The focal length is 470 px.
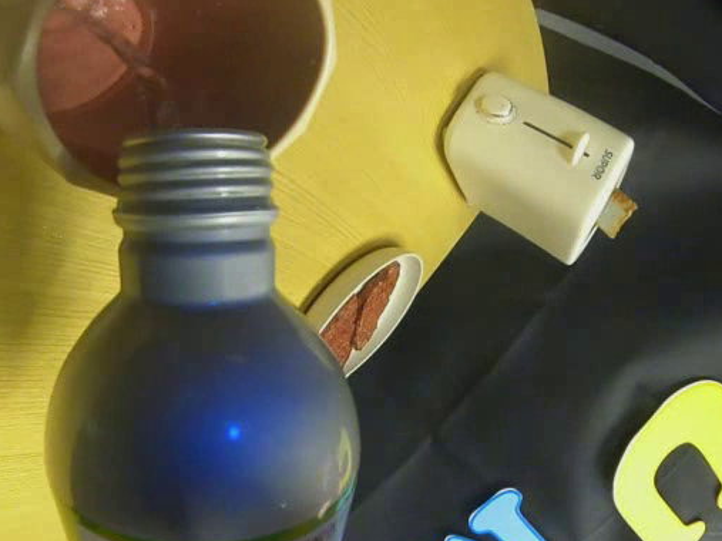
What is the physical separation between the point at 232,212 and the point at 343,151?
0.319m

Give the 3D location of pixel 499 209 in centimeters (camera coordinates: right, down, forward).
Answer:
(16.4, -8.7, 53.1)

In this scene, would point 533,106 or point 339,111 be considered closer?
point 339,111

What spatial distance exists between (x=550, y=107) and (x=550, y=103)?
0.038 feet

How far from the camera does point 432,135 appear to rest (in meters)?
0.460

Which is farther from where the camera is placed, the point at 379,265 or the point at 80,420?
the point at 379,265

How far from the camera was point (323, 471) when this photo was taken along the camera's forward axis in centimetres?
7.6

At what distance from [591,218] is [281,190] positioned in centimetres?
29.0

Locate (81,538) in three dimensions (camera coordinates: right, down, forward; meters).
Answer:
(-0.052, 0.059, 0.064)

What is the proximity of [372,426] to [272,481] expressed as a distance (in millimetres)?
725

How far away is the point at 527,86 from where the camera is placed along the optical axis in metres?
0.433

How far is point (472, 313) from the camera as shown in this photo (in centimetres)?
75.2

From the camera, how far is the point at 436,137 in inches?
18.32

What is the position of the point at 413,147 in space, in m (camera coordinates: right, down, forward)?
(0.058, -0.140, 0.448)

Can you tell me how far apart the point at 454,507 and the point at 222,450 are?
75.7cm

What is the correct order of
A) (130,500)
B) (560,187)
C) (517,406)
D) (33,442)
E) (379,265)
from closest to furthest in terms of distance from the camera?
1. (130,500)
2. (33,442)
3. (560,187)
4. (379,265)
5. (517,406)

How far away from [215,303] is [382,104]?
1.153 ft

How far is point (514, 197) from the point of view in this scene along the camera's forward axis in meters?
0.457

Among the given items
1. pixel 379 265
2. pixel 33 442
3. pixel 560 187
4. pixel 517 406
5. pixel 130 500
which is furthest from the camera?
pixel 517 406

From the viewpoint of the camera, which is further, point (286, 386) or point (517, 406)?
point (517, 406)

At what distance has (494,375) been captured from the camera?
720mm

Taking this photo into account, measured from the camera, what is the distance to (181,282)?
0.074m

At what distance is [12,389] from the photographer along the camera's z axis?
24.2 centimetres
